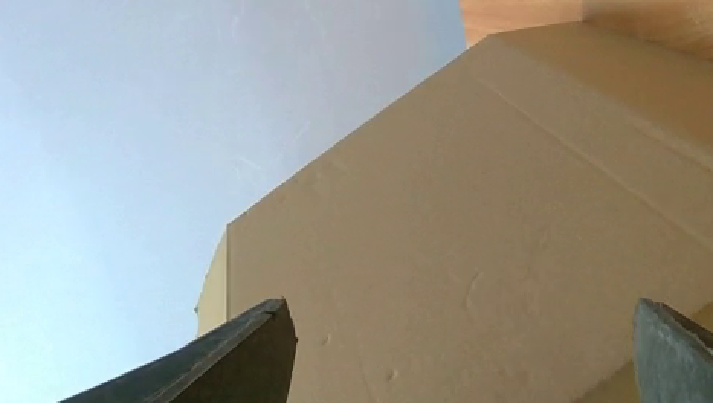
Who is nearer to the camera, the point at x=72, y=121 or the point at x=646, y=257?
That would be the point at x=646, y=257.
The point at x=609, y=214 and the point at x=646, y=257: distance?
I get 2.5 centimetres.
How much distance separates the camera from the point at x=669, y=373?
Roughly 11.3 centimetres.
How far does the camera sit from the point at x=582, y=9?
It's roughly 37.0 centimetres from the lens.
